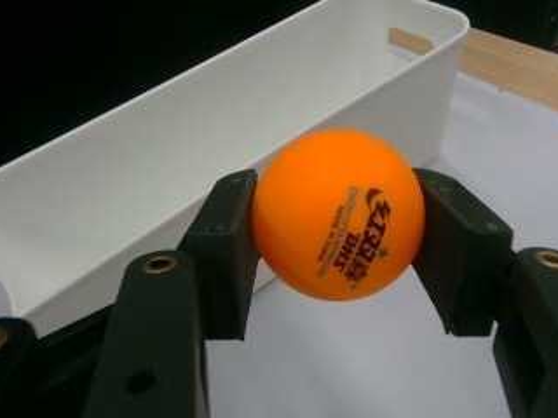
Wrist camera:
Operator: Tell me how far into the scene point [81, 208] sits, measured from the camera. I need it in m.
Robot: ~0.230 meters
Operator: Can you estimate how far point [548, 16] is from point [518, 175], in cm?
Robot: ~136.3 centimeters
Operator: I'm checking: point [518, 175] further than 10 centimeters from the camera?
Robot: Yes
